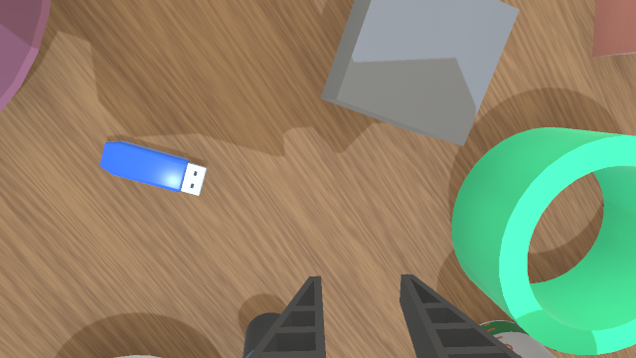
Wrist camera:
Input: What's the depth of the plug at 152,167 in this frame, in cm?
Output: 19.0 cm
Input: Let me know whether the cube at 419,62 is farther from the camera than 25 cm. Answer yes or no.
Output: no
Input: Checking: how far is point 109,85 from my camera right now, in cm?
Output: 18.9 cm
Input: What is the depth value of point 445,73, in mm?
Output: 151 mm
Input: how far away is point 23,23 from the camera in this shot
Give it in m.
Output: 0.162 m
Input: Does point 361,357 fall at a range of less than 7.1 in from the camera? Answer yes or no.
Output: no
